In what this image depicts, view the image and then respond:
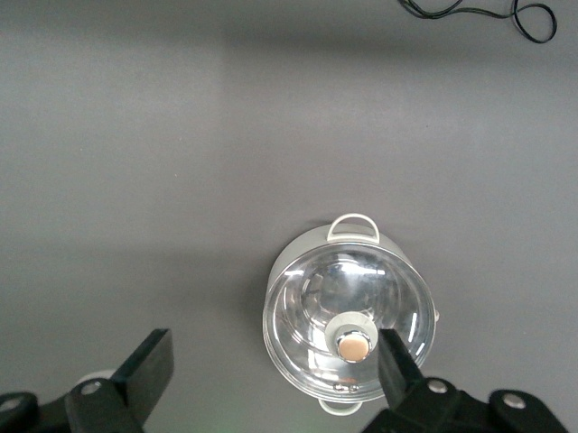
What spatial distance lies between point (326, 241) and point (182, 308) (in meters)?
0.315

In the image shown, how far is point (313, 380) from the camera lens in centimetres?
49.7

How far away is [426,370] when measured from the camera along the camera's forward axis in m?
0.641

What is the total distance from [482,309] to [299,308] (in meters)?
0.331

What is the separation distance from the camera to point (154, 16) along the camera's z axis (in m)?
0.545

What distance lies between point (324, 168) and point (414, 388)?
49.5 centimetres

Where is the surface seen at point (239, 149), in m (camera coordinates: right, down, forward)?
(-0.086, -0.113, 0.578)

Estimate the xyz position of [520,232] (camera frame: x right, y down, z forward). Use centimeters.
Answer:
(39.2, 2.5, 59.3)

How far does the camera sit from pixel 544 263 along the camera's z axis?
1.975 feet

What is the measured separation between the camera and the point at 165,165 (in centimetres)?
58.5

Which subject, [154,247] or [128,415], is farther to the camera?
[154,247]

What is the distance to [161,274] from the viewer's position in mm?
618

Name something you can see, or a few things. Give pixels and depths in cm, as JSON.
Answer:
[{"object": "lidded grey pot", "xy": [349, 315], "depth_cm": 44.8}]

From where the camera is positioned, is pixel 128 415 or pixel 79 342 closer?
pixel 128 415

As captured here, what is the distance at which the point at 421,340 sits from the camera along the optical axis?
0.516 m

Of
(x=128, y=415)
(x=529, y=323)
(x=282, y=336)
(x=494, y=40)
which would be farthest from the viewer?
(x=529, y=323)

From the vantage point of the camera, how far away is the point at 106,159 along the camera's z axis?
58.5 cm
